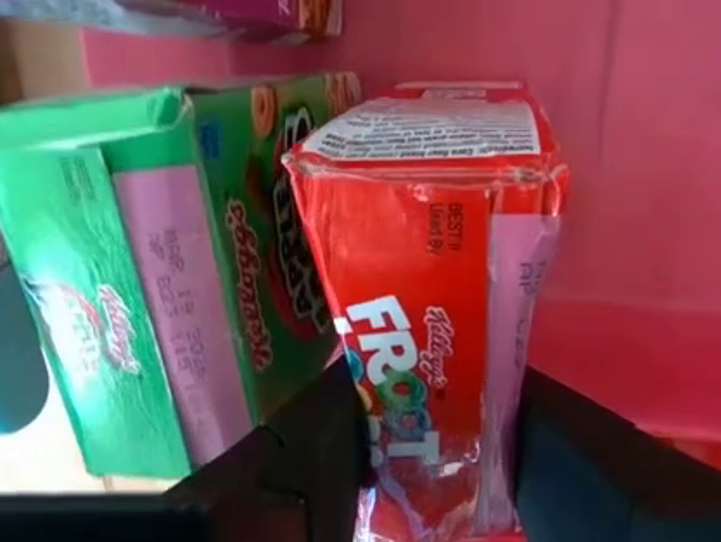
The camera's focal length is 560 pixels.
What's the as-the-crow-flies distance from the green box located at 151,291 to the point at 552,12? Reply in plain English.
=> Straight-line distance, the green box located at 151,291 to the point at 552,12: 14.8cm.
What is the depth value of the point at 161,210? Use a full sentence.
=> The point at 161,210 has a depth from the camera of 8.3cm.
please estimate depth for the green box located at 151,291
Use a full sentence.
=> In camera coordinates, the green box located at 151,291 has a depth of 8.7cm.
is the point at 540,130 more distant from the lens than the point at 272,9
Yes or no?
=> no
